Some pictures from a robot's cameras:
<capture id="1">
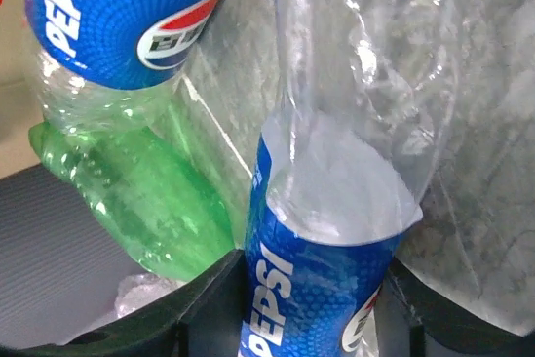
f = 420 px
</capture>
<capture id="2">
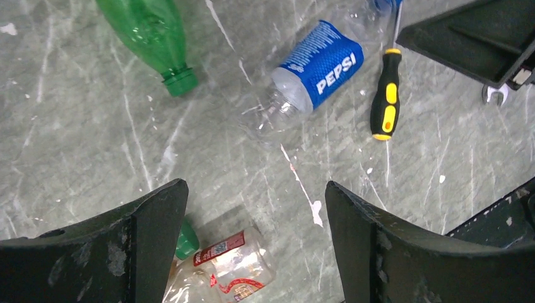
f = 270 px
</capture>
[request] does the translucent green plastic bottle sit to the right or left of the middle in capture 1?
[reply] left
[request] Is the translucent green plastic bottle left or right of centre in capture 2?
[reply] left
